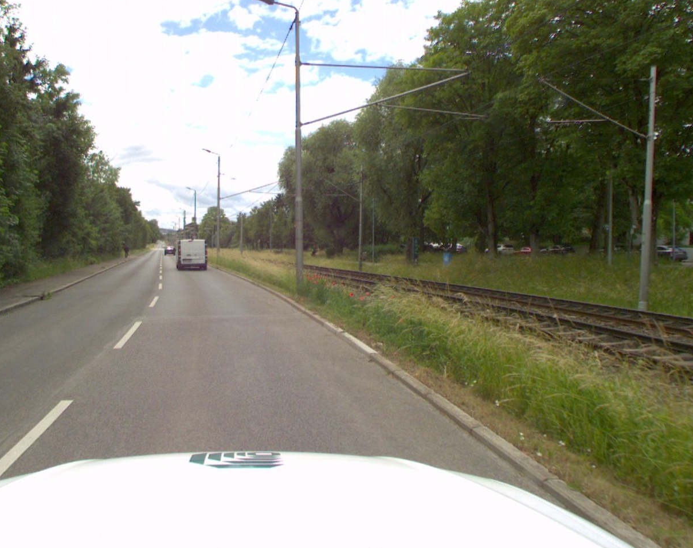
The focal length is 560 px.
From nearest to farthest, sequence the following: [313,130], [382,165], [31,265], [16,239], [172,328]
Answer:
1. [172,328]
2. [16,239]
3. [31,265]
4. [382,165]
5. [313,130]

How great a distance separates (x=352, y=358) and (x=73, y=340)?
15.3ft

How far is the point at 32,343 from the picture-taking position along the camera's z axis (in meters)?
8.21

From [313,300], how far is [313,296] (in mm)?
443

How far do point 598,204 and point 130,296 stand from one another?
37.5 m

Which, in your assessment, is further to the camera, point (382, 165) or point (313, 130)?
point (313, 130)

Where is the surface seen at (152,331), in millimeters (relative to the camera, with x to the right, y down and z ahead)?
(-3534, 1046, 9612)

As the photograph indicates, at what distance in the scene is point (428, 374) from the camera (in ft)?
21.9

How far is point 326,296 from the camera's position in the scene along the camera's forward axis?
1389 centimetres

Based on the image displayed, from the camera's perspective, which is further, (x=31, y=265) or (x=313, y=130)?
(x=313, y=130)

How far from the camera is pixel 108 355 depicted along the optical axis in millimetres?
7526

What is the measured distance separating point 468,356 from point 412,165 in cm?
4516

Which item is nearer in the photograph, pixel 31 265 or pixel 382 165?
pixel 31 265

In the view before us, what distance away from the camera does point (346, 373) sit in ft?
22.2

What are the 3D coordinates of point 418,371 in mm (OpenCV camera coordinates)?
(720, 1077, 6652)

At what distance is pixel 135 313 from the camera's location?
12.1 meters

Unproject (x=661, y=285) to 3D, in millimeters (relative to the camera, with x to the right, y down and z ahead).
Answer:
(10886, 340, 23089)

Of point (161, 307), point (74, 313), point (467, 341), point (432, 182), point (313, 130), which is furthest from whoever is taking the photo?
point (313, 130)

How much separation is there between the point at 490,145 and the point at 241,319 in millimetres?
27574

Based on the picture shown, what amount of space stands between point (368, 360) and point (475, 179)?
93.4 feet

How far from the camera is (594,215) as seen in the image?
142 ft

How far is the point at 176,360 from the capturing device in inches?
286

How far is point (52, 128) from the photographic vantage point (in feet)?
83.8
